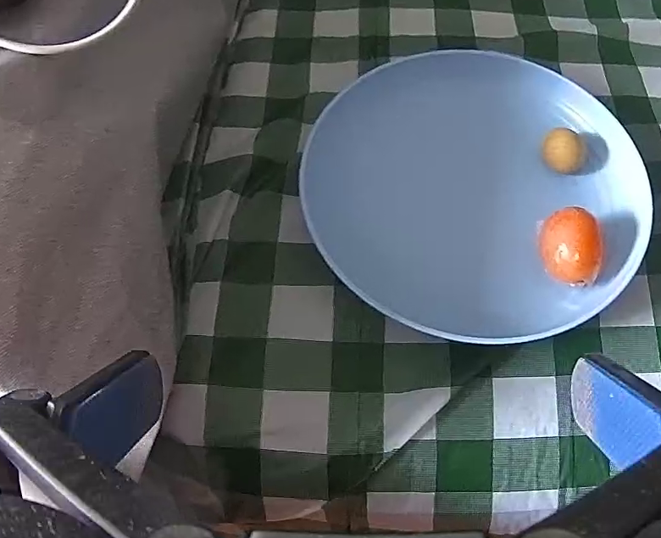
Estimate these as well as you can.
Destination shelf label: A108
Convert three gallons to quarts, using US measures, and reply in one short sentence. Three US gallons equal 12 quarts.
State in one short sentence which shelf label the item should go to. The item should go to shelf A108.
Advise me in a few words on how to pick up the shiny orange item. Grip gently around its sides.
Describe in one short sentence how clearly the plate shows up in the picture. The plate is evenly lit and its outline is easy to make out.
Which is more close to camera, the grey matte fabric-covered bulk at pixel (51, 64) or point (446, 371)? The grey matte fabric-covered bulk at pixel (51, 64).
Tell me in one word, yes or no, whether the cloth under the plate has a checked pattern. Yes
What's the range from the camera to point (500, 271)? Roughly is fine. Approx. 32 centimeters.
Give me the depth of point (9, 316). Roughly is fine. Approx. 22 centimeters.
